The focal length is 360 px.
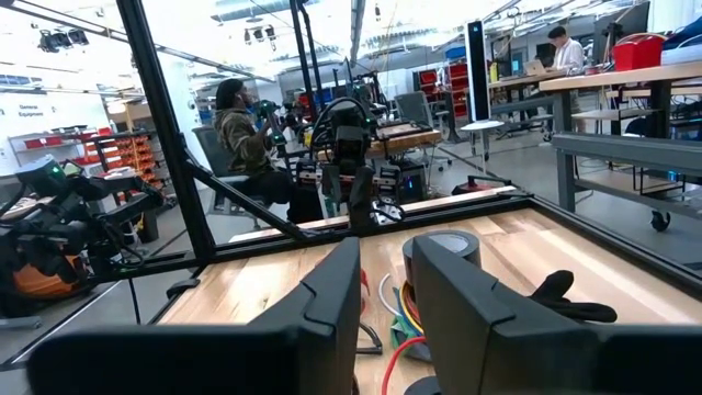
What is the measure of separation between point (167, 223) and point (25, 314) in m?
1.64

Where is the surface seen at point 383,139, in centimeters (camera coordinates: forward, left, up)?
(226.2, -21.7, 34.7)

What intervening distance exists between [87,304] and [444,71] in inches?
192.56

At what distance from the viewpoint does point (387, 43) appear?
16.497 ft

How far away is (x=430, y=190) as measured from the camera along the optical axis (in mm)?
3665

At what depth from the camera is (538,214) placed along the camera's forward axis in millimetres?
719

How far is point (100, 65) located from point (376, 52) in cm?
354.1

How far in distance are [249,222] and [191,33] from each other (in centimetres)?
317.1

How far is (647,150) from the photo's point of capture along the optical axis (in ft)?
4.61

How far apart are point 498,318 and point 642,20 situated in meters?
4.55

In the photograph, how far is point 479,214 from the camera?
0.77 metres

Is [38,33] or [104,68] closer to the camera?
[38,33]

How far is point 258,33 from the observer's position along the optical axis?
16.219ft

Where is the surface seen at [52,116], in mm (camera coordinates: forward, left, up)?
(3870, 3291, 855)

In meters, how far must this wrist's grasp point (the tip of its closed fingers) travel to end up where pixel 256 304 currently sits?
0.52

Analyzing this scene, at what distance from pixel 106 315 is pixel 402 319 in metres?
2.61

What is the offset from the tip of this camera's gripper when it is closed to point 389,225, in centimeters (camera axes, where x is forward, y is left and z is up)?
(66.7, -7.8, -5.0)

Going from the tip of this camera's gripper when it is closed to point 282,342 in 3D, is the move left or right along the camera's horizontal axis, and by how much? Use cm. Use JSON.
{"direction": "left", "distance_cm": 1.7}

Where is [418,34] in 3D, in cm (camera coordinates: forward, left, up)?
(501.3, -98.3, 227.2)

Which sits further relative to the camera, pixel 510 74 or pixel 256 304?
pixel 510 74

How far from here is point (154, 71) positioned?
0.70 m

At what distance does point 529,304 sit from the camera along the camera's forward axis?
2.56 inches

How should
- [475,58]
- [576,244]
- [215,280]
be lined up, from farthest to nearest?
[475,58]
[215,280]
[576,244]

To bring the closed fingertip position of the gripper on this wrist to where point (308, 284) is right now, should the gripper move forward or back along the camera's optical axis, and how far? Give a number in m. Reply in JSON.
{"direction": "back", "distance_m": 0.037}

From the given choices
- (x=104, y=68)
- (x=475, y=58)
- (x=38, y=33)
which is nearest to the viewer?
(x=475, y=58)

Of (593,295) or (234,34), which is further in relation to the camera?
(234,34)

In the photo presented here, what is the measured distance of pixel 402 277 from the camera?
1.897ft
